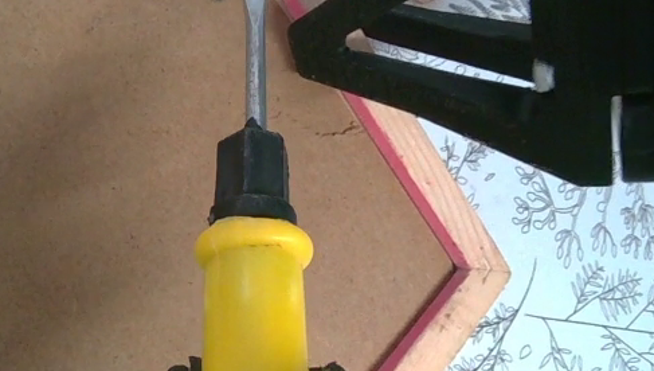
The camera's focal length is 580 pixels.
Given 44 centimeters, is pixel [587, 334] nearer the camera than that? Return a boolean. True
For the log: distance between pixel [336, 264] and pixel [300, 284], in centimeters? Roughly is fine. 8 centimeters
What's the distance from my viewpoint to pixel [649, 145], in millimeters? 123 millimeters
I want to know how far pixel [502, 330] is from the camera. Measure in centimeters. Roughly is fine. 22 centimeters
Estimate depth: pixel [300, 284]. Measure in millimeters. 89 millimeters
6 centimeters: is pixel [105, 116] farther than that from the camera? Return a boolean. True
